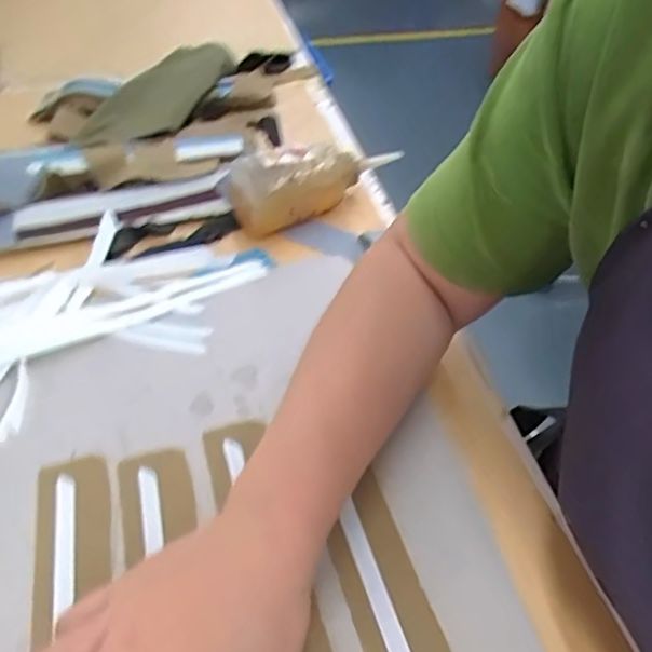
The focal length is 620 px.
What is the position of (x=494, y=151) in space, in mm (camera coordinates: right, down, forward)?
(81, -83, 297)

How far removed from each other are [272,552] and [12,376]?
0.798ft

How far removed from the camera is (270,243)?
0.533 m

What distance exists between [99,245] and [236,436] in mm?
224

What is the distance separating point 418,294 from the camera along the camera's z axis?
1.139 feet

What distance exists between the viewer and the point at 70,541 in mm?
338

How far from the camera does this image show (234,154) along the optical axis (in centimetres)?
61.0

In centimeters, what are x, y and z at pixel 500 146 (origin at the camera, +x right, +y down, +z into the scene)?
(8.2, -8.5, 29.3)

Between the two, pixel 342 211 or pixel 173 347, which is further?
pixel 342 211

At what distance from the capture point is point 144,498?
1.187 ft

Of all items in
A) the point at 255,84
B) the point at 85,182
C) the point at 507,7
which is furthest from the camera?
the point at 507,7

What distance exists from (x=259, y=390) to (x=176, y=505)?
89 millimetres

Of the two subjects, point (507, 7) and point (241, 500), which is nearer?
point (241, 500)

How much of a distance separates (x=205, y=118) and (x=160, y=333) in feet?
1.125

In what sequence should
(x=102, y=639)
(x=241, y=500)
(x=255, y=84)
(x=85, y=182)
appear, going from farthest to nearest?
1. (x=255, y=84)
2. (x=85, y=182)
3. (x=241, y=500)
4. (x=102, y=639)

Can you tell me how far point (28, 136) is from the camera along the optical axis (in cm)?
77.4

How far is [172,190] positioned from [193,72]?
9.95 inches

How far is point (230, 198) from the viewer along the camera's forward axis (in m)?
0.564

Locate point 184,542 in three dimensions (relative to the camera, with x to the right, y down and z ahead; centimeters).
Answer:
(-6.6, 10.1, 29.0)

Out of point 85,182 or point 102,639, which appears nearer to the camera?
point 102,639

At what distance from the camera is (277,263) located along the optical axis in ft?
1.701

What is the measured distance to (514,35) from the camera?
2.266m

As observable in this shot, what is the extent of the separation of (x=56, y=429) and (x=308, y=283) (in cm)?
20.7
